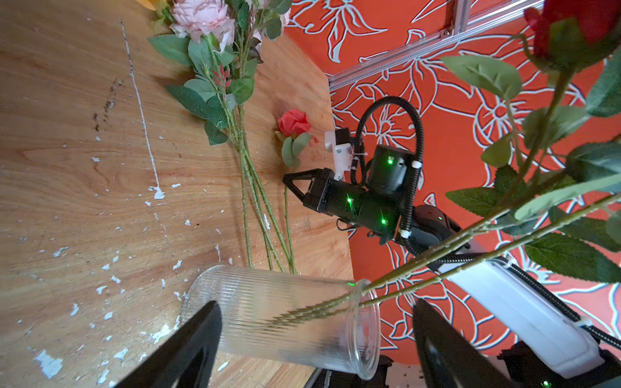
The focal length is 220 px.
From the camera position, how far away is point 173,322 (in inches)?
9.13

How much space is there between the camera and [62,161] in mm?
178

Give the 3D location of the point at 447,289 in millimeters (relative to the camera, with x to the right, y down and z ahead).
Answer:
(386, 284, 639)

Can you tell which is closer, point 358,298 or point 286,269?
point 358,298

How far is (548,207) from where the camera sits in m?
0.140

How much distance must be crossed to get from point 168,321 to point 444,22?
0.843m

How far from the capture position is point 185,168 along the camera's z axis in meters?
0.267

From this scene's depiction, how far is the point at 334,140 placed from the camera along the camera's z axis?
382 mm

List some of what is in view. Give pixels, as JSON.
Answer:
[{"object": "clear ribbed vase", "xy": [269, 312]}]

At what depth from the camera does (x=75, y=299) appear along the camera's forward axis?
0.174m

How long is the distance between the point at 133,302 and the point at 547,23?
39.0cm

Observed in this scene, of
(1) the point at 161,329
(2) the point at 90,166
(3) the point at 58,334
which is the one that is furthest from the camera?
(1) the point at 161,329

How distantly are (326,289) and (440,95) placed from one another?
2.211ft

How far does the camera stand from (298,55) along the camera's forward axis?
1.864 feet

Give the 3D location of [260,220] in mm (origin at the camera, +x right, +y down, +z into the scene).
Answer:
(-91, 53, 361)

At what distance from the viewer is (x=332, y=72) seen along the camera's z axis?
76.1 cm

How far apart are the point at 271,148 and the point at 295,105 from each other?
0.155m

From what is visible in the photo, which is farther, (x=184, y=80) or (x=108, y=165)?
(x=184, y=80)
